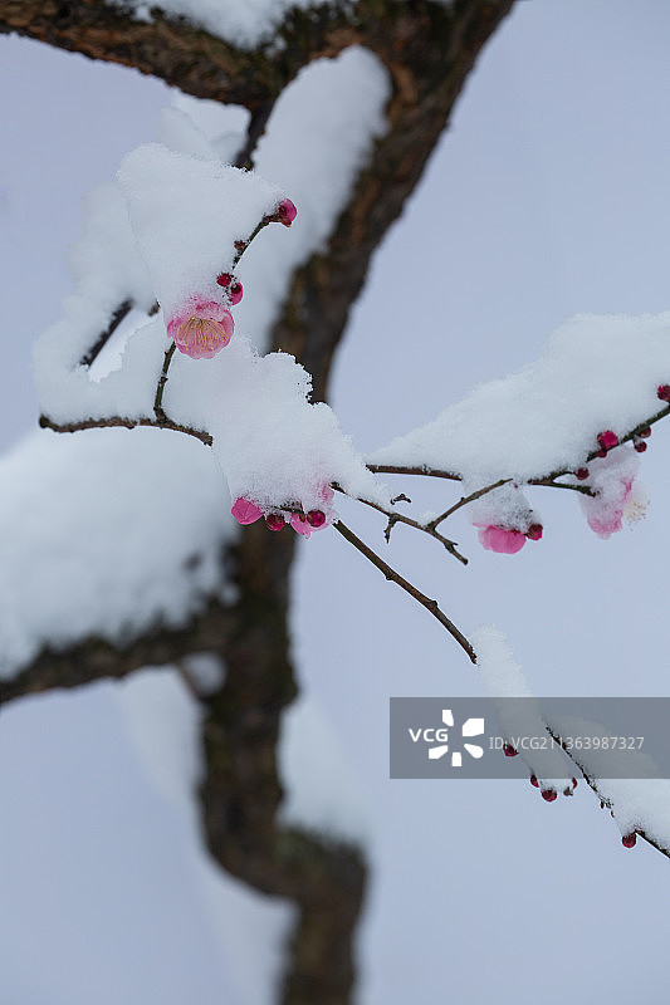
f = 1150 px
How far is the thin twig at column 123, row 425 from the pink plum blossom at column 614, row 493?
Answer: 17.3 cm
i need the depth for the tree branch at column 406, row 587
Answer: 37.5 cm
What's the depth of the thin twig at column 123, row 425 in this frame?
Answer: 40.9 cm
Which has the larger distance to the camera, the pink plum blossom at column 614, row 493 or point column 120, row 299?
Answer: point column 120, row 299
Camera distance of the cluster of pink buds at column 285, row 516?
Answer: 38.1 cm
